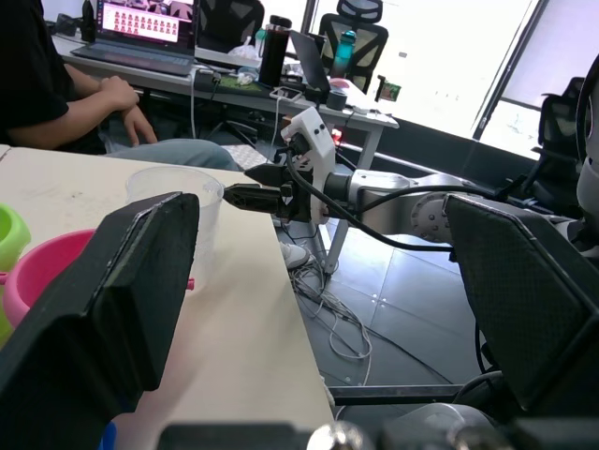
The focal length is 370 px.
The photo places point [247, 360] at a depth of 33 centimeters.
The photo places the seated person @ [57, 84] at a depth of 85 centimeters.
The photo places point [263, 347] at a depth of 34 centimeters.
The photo places point [305, 70] at a depth of 114 centimeters.
The photo places point [583, 267] at a depth of 6 centimeters.
